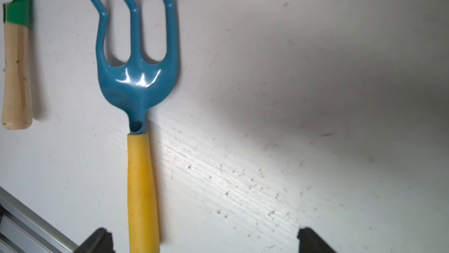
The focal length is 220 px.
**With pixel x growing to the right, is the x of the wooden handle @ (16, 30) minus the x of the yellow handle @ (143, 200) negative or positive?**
Negative

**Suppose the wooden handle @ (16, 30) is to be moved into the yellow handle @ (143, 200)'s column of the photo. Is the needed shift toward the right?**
Yes

